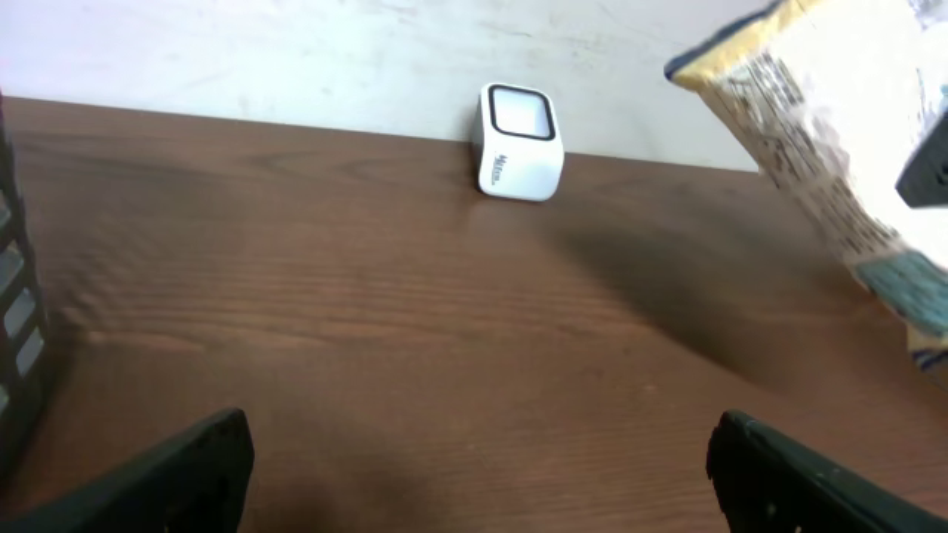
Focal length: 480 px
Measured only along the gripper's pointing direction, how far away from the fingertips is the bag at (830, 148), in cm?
about 15.5 cm
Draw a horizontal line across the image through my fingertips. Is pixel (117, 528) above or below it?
below
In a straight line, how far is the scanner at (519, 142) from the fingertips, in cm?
about 43.0 cm
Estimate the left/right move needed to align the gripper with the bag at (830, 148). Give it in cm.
16.6 cm to the right
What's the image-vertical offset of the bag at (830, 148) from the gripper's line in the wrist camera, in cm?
2.4 cm up
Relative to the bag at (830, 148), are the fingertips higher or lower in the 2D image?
lower
